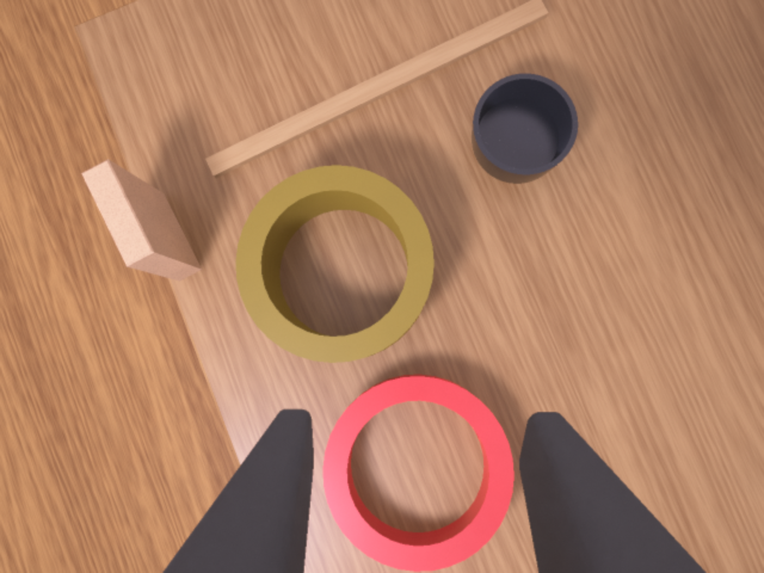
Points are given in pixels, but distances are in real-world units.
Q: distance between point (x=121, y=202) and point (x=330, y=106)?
13.5 cm
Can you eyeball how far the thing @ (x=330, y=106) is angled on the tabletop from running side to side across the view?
26 deg
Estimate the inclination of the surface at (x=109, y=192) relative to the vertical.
90 deg
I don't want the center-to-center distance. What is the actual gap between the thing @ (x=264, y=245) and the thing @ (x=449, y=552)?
1.6 cm
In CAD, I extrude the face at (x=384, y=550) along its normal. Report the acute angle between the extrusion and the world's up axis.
0 deg
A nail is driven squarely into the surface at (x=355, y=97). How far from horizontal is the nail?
89 deg
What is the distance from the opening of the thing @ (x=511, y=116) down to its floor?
2.4 cm
